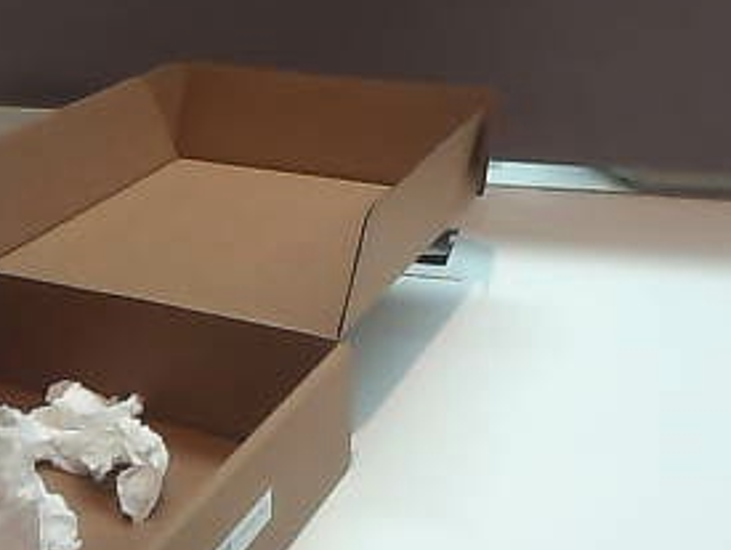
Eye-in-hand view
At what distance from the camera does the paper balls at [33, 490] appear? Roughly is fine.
455 mm

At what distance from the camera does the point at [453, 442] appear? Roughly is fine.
551 mm

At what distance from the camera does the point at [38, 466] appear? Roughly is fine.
531 mm

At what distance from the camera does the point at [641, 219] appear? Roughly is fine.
778 mm

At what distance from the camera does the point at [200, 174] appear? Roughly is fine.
699 mm

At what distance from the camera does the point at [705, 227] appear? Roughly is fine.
762 mm

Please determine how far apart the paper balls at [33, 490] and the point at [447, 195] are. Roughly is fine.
252 mm

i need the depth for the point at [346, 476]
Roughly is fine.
526 mm

